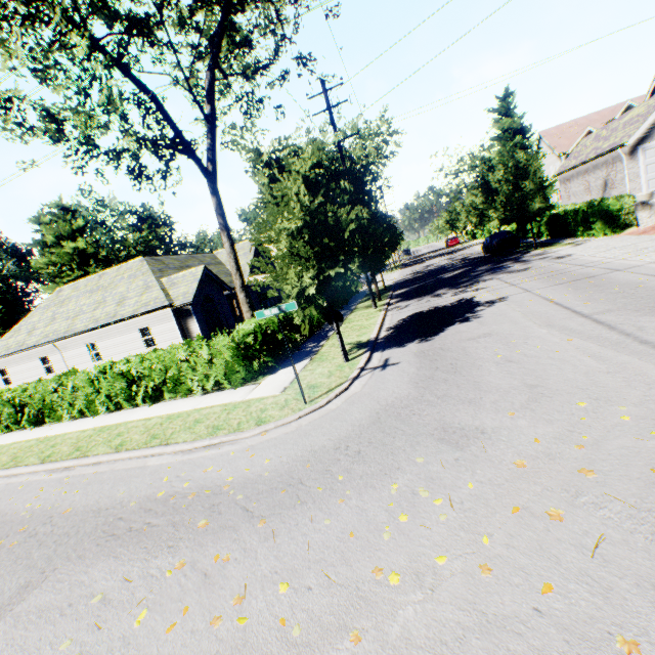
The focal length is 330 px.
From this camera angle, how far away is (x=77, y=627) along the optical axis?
347 cm

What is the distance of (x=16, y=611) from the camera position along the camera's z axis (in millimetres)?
3959

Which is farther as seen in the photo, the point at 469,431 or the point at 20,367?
the point at 20,367

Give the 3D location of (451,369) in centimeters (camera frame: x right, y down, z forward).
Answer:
(268, 92, 706)

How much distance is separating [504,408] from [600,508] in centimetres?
207

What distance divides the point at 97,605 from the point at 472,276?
19401mm

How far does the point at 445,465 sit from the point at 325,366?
223 inches

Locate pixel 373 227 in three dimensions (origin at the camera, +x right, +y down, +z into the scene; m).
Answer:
(2.06, -4.50, 14.78)

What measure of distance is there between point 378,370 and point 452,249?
4682 cm

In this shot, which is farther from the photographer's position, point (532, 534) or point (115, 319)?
point (115, 319)

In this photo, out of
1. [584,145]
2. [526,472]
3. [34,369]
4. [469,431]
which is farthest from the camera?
[584,145]

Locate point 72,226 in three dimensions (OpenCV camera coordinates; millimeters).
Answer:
(-39935, -15766, 51219)

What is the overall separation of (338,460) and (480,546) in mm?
2357

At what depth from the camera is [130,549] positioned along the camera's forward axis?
4.46 meters

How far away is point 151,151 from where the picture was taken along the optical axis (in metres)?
14.8

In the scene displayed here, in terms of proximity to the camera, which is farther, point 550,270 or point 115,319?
point 115,319

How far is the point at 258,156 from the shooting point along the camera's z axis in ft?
27.3

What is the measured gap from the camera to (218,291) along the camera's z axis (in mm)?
24609

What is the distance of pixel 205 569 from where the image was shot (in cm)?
372

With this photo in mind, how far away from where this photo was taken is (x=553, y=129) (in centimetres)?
4738

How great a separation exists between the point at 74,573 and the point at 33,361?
94.4 feet

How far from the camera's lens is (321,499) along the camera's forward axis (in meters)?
4.28

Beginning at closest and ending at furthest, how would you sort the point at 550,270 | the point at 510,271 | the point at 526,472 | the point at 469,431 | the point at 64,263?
the point at 526,472 → the point at 469,431 → the point at 550,270 → the point at 510,271 → the point at 64,263
